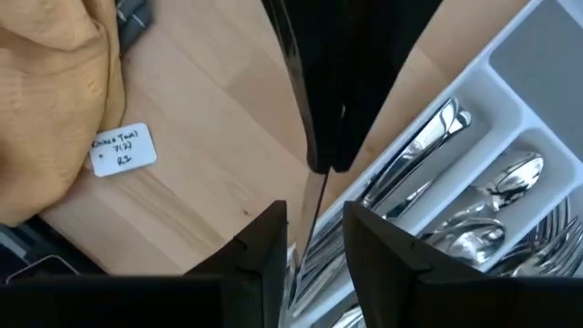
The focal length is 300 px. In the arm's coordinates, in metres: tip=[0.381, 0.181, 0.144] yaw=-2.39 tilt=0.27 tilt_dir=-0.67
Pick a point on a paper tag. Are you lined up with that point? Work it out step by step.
Paper tag: pixel (121, 149)
Where the gripper would land: (311, 169)
Offset right in the image ~ -0.158 m
Offset up in the image ~ 0.017 m
Image right, in the arm's axes = (cos(yaw), sin(yaw)) = (cos(-2.39), sin(-2.39)) = (-0.731, -0.683)
Image up, in the arm's axes = (-sin(yaw), cos(yaw)) = (0.683, -0.731)
Move = offset right * image right + offset up * image up = -0.158 * (-0.731, -0.683) + 0.017 * (0.683, -0.731) = (0.127, 0.095) m
Goal = tip + move = (0.381, 0.181) + (0.127, 0.095) = (0.508, 0.276) m
Distance to move = sqrt(0.127**2 + 0.095**2) = 0.159 m
Lined up (within 0.02 m)? 0.159 >= 0.02, so no
